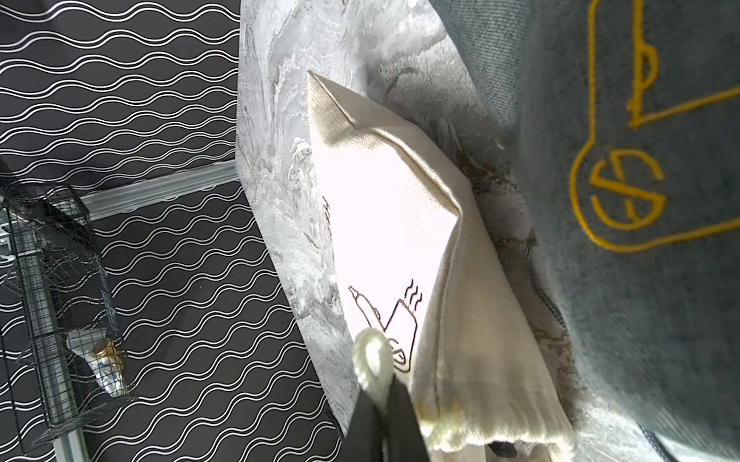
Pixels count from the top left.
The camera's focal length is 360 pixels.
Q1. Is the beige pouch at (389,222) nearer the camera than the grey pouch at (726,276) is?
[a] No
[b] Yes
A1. [a] No

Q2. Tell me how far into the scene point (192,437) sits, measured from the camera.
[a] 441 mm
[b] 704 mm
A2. [b] 704 mm

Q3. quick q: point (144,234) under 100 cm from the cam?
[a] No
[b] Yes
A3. [b] Yes

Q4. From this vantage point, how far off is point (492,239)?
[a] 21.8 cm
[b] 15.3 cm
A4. [a] 21.8 cm

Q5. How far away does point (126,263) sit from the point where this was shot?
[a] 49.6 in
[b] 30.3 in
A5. [b] 30.3 in

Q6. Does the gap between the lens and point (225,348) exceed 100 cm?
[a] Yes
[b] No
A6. [b] No

